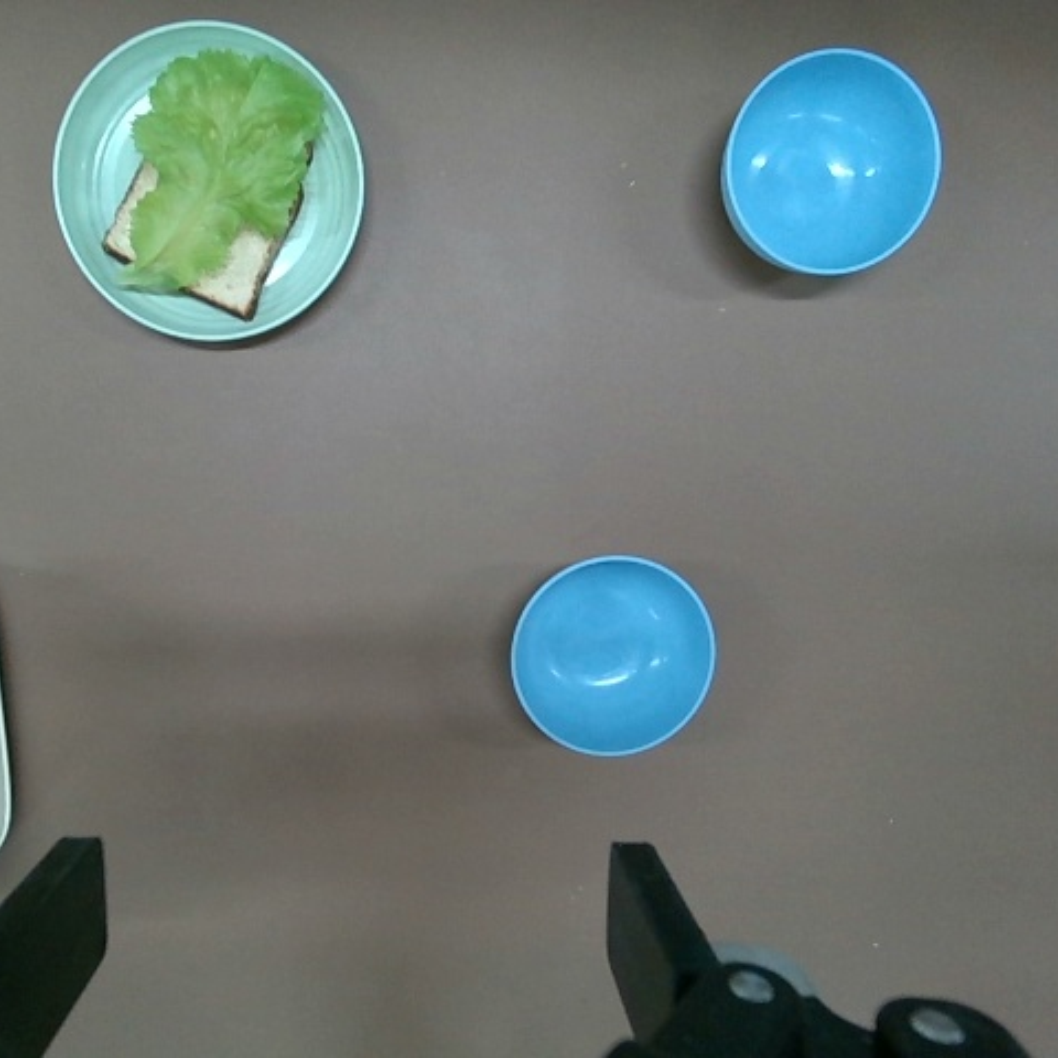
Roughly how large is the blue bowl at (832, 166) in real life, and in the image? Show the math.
Real size ~ 13.6 cm
Opposite edges: (830, 49), (830, 274)
Size in pixels = 274 - 49 = 225 px
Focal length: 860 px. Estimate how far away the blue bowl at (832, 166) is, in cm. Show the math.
Depth = focal length * real size / size in pixels = 860 * 13.6 / 225 = 52.0 cm
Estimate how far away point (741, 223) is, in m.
0.532
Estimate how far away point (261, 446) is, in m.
0.594
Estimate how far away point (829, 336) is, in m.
0.589
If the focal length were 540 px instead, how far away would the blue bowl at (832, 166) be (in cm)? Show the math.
Depth = focal length * real size / size in pixels = 540 * 13.6 / 225 = 32.6 cm
